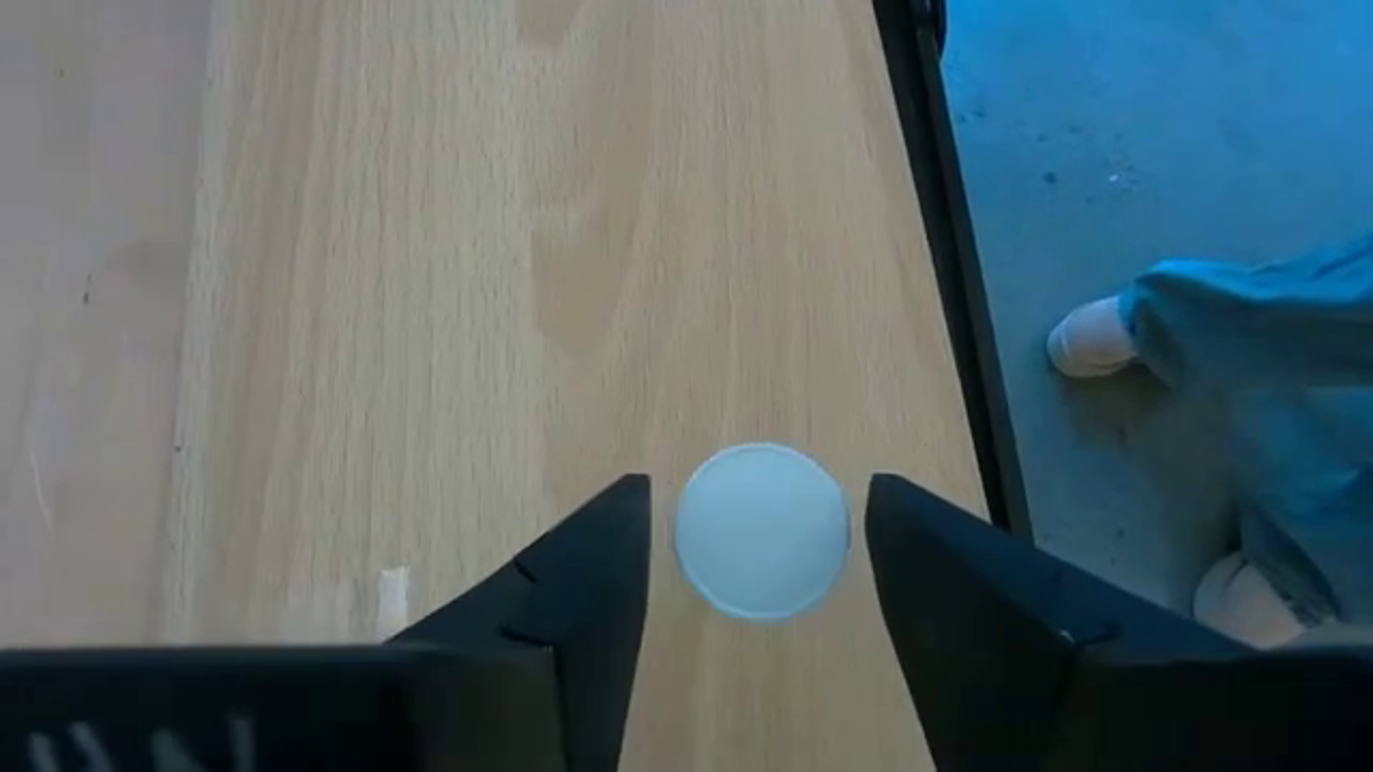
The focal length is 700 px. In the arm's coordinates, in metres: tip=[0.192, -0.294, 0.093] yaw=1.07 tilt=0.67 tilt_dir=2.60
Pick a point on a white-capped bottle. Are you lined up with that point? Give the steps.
White-capped bottle: pixel (760, 532)
Where the gripper would land, going straight down: (756, 513)
Error right in the image: about 0.000 m
Error up in the image: about -0.004 m
Image right, in the arm's axes = (cos(yaw), sin(yaw)) = (cos(1.07), sin(1.07)) = (0.480, 0.877)
Image up, in the arm's axes = (-sin(yaw), cos(yaw)) = (-0.877, 0.480)
Move = error right * image right + error up * image up = 0.000 * (0.480, 0.877) + (-0.004) * (-0.877, 0.480) = (0.004, -0.002) m
Goal = tip + move = (0.192, -0.294) + (0.004, -0.002) = (0.196, -0.296) m
Distance to move = sqrt(0.004^2 + (-0.002)^2) = 0.004 m
Lined up (within 0.02 m)? 0.004 < 0.02, so yes
